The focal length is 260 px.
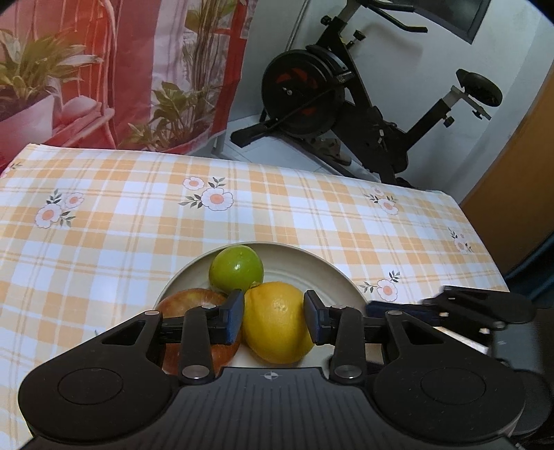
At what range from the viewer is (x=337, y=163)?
1327 millimetres

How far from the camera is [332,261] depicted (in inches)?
11.23

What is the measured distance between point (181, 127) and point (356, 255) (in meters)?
0.646

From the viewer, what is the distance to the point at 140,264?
0.223m

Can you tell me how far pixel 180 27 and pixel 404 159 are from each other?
99.9cm

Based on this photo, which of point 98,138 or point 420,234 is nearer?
point 420,234

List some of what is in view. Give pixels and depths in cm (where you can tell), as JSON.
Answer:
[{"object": "red apple", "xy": [187, 305]}, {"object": "orange-and-white checked cloth", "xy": [139, 208], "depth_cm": 26.2}, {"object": "yellow lemon", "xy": [275, 324], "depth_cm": 15.8}, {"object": "pale round plate", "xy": [312, 267], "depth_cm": 24.3}, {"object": "exercise bike", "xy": [362, 101], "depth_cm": 97.5}, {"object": "green lime", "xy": [236, 268], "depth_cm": 19.2}]

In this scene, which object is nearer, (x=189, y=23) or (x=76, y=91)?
(x=76, y=91)

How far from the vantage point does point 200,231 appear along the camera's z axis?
266 mm

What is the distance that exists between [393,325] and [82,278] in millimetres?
248

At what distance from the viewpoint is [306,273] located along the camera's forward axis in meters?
0.243

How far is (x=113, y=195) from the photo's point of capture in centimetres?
26.2

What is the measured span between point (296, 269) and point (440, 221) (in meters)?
0.347

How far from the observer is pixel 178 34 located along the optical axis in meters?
0.460

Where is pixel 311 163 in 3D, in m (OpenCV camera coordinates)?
(0.211, -0.374, 1.313)

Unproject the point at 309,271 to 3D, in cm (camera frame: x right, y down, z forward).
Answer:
(3.6, 3.5, 24.3)

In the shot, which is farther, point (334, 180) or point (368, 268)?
point (334, 180)

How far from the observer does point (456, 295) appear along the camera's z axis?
0.157 meters
